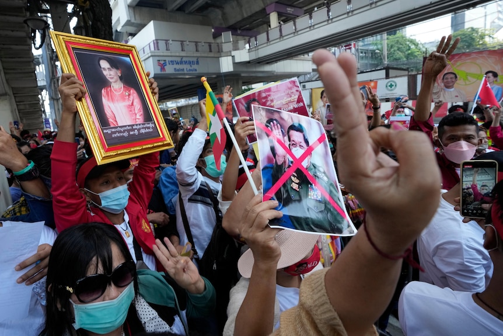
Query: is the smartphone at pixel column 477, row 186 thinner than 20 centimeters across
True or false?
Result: true
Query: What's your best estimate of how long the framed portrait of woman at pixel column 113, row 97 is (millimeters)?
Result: 399
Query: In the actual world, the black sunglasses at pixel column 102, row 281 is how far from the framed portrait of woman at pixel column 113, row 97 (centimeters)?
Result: 52.4
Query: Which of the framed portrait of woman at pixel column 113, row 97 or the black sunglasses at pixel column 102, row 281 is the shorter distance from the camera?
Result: black sunglasses
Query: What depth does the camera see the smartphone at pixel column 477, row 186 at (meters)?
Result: 0.880
